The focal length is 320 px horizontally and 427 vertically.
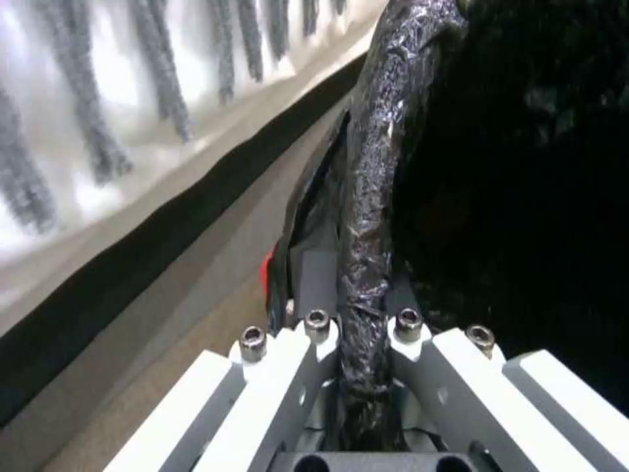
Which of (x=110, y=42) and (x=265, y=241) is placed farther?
(x=265, y=241)

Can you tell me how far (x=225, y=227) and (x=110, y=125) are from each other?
28.8cm

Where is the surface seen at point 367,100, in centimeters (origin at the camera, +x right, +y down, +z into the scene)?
(1.7, -3.4, 10.5)

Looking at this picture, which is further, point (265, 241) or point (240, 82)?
point (265, 241)

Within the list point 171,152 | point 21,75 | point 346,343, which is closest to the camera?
point 346,343

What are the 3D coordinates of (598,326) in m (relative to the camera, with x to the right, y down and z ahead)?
(0.175, 0.041, 0.197)

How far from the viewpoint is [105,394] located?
420 millimetres

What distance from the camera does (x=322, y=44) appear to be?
352 mm

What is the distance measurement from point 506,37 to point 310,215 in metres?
0.107

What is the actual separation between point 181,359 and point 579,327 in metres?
0.481

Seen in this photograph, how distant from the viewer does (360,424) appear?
0.297 feet

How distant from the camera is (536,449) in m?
0.060

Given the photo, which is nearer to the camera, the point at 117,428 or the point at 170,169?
the point at 170,169

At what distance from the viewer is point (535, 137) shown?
180 millimetres

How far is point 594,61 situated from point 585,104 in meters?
0.017

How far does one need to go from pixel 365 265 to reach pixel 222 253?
0.426 m

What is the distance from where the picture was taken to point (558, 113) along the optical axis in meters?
0.171

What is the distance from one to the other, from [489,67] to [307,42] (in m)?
0.219

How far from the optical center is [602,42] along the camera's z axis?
0.491 feet

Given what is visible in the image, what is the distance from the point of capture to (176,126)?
21.5 centimetres

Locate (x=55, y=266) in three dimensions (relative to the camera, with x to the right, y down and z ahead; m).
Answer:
(-0.163, 0.013, 0.199)

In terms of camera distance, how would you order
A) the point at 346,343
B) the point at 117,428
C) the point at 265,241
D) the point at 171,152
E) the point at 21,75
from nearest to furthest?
the point at 346,343, the point at 21,75, the point at 171,152, the point at 117,428, the point at 265,241

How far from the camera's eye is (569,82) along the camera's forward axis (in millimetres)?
163
